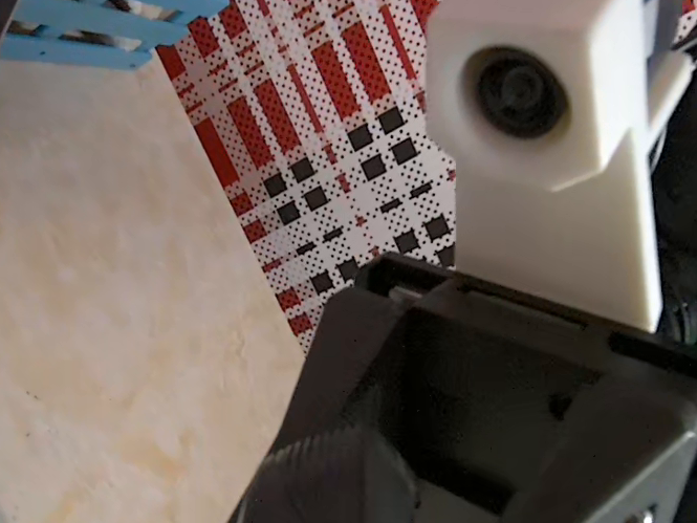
Q: The spot at (x=585, y=317) — depth? Measure in centimeters. Roughly is fine.
A: 18 centimeters.
Q: what depth is the spot at (x=174, y=284) at
Measure in centimeters. Roughly is fine.
A: 54 centimeters.
Q: In terms of distance from the camera, does the spot at (x=640, y=198) exceed the spot at (x=687, y=249)? Return a boolean.
A: False
Q: I'm wondering how far the spot at (x=687, y=249) is from the spot at (x=640, y=198). Measure in centimeters. Roughly is fine.
A: 8 centimeters.
Q: The spot at (x=347, y=270) is how far from the camera? Measure in centimeters. Roughly is fine.
A: 76 centimeters.
Q: For this image, is the spot at (x=152, y=0) less than 21 centimeters away from the camera? Return a boolean.
A: False
Q: Estimate depth: the spot at (x=519, y=53). Measure in centimeters. Roughly is fine.
A: 14 centimeters.
Q: In the actual world, the spot at (x=174, y=284) is how far from the spot at (x=585, y=317)? Measure in centimeters. Roughly is fine.
A: 41 centimeters.
